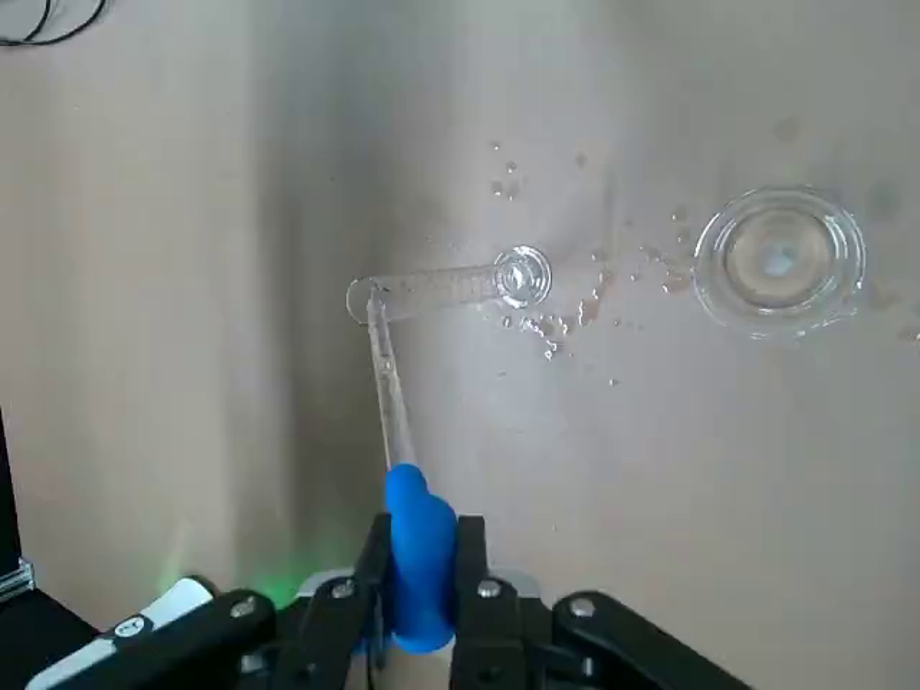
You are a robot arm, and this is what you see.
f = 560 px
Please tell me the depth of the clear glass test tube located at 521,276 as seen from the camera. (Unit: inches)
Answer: 21.4
